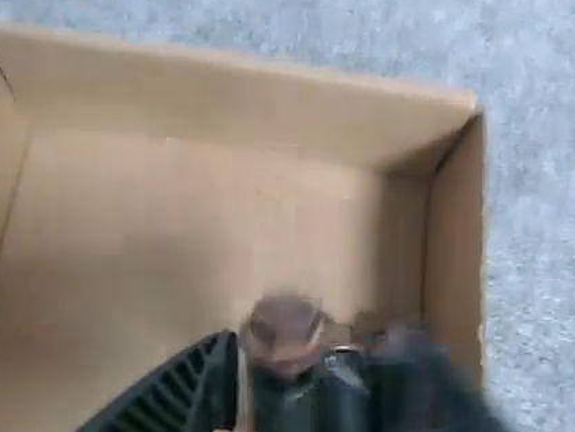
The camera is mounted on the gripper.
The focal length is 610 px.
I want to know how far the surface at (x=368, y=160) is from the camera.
23.2 cm, roughly.
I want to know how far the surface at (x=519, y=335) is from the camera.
22.1 cm, roughly.
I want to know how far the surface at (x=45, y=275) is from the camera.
21.4 cm, roughly.
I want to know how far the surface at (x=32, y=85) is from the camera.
21.0 cm, roughly.
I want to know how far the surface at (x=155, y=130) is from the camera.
23.0 cm, roughly.
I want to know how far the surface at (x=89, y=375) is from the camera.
20.4 cm, roughly.
